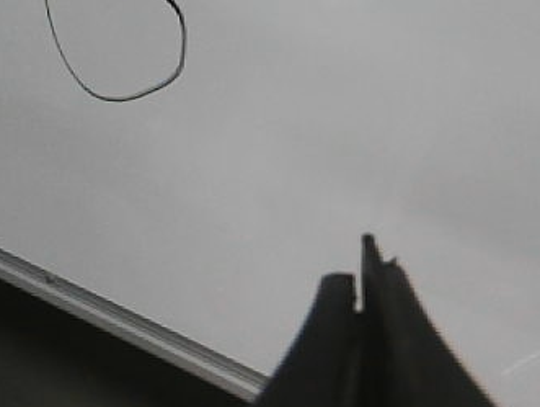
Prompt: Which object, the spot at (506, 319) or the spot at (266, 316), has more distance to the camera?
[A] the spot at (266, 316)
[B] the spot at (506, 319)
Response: [A] the spot at (266, 316)

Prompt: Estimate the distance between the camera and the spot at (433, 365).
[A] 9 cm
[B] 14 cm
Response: [A] 9 cm

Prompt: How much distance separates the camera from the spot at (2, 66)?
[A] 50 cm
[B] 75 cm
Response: [A] 50 cm

